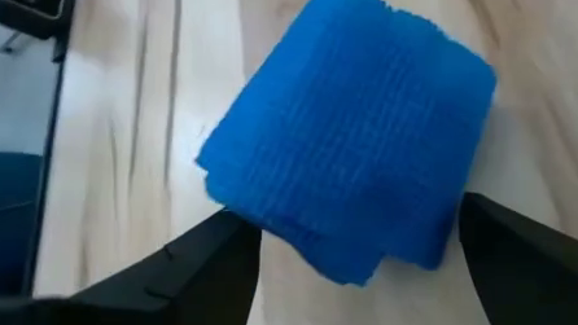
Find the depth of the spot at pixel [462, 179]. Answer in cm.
About 10.1 cm

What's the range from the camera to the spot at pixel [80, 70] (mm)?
About 309 mm

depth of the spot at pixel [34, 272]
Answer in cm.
About 27.7 cm

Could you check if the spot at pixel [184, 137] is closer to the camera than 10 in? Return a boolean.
True

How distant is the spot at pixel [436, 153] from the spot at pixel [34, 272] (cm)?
About 27.1 cm

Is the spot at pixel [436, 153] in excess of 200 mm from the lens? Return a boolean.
False

